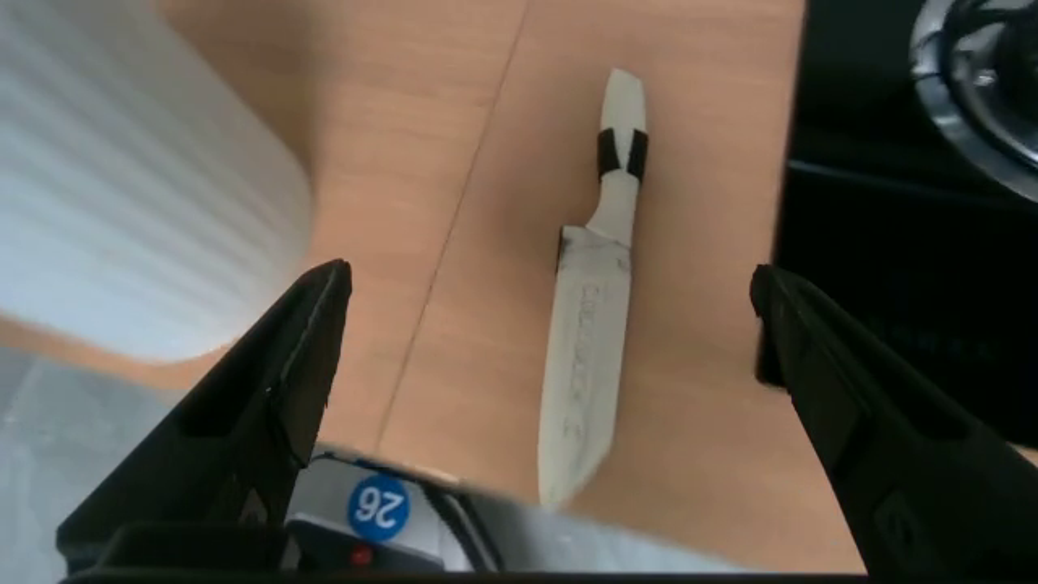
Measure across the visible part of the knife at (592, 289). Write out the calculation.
Real size ≈ 4.2 cm
Edge pixels: (555, 285), (629, 293)
Size in pixels = sqrt((629 - 555)^2 + (293 - 285)^2) = 74 px
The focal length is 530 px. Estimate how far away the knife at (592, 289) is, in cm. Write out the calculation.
Depth = focal length * real size / size in pixels = 530 * 4.2 / 74 = 30.1 cm
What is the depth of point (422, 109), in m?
0.355
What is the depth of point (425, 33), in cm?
38.0
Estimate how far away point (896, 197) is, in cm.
30.3
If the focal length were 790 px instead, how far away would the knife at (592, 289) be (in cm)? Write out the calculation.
Depth = focal length * real size / size in pixels = 790 * 4.2 / 74 = 44.8 cm
